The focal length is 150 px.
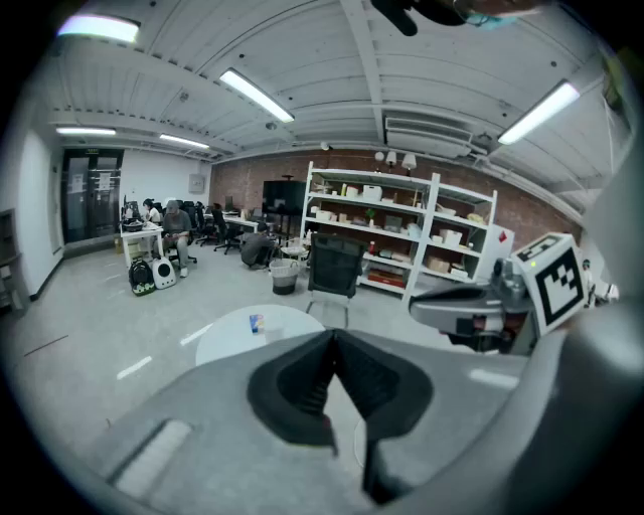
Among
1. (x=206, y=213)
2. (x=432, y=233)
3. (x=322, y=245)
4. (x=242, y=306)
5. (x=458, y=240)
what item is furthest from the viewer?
(x=206, y=213)

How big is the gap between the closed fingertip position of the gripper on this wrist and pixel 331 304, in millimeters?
1905

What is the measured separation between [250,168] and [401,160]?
11.861ft

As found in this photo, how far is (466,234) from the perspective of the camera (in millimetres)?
2056

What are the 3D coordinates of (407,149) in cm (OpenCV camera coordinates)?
(140.8, -183.6, 214.4)

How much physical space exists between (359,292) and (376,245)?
0.952 m

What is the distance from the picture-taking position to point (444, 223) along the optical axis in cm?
217.9

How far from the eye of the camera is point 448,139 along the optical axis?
1476 millimetres

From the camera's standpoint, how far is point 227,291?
178.1 cm

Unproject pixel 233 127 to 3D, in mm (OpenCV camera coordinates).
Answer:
(-1925, -2680, 2330)

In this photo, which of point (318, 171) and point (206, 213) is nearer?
point (318, 171)

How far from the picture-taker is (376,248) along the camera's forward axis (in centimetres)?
272.3

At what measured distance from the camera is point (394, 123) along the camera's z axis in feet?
5.431

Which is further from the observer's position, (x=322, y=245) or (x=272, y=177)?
(x=272, y=177)

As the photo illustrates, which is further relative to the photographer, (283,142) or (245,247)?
(283,142)

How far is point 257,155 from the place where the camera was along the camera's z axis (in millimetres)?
3244

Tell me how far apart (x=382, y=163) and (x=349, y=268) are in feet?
7.365

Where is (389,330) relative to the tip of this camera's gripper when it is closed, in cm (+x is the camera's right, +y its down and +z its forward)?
(71.1, 79.9, 142.4)

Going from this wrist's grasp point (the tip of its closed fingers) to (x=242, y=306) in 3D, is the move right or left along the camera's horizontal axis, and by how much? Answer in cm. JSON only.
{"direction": "left", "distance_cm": 97.6}

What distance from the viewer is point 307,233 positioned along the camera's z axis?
2.646 m

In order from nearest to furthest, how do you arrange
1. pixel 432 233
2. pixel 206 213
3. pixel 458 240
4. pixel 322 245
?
pixel 322 245
pixel 458 240
pixel 432 233
pixel 206 213

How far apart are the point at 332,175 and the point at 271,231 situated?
1.766 meters

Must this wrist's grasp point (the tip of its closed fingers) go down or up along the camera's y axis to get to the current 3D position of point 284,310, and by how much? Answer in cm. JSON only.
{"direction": "down", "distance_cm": 22.1}

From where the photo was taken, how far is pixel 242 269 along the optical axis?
96.76 inches

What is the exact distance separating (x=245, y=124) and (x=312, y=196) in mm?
2067

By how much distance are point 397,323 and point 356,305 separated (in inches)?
22.41

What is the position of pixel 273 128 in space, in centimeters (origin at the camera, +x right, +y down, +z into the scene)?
(-84.1, -202.7, 194.1)
